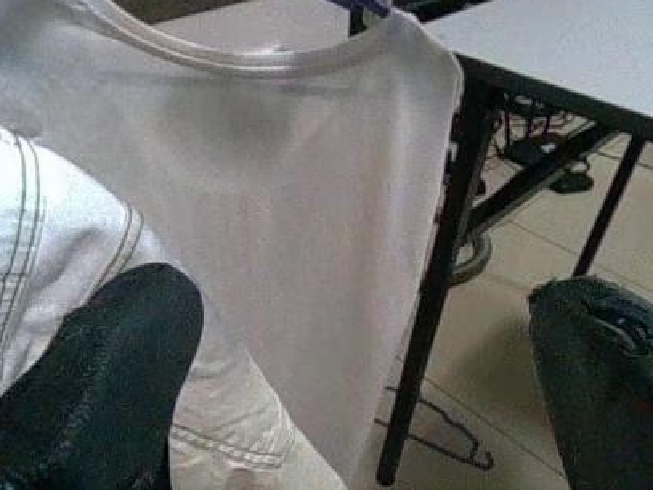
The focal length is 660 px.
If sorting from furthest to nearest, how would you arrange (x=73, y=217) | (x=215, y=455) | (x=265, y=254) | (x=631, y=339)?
(x=265, y=254) > (x=215, y=455) > (x=73, y=217) > (x=631, y=339)

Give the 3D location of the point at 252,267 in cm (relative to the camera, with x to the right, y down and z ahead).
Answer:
(-5.4, 1.7, 47.3)

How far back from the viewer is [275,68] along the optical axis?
15.57 inches

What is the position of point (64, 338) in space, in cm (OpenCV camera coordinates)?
(-3.0, 1.1, 7.4)

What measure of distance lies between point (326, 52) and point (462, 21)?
301mm

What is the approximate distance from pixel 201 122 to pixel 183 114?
12mm

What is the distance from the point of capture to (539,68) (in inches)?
22.07

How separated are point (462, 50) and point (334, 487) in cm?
38.0

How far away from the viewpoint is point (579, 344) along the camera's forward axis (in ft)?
0.268

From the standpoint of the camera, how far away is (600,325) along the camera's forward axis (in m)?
0.078

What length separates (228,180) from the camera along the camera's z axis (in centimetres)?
43.9

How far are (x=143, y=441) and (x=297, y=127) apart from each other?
1.170ft

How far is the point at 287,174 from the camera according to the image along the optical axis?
1.436 ft

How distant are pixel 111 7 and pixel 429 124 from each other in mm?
196

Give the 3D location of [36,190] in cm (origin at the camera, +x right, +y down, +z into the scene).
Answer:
(-10.3, -1.9, 22.6)

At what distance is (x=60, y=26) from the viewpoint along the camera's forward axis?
375 mm

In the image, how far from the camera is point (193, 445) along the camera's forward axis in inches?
12.64

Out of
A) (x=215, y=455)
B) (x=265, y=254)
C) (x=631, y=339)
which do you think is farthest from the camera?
(x=265, y=254)

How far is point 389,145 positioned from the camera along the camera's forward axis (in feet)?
1.340

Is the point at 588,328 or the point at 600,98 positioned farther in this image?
the point at 600,98

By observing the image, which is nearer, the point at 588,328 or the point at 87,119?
the point at 588,328

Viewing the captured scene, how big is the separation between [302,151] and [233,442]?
0.624 feet
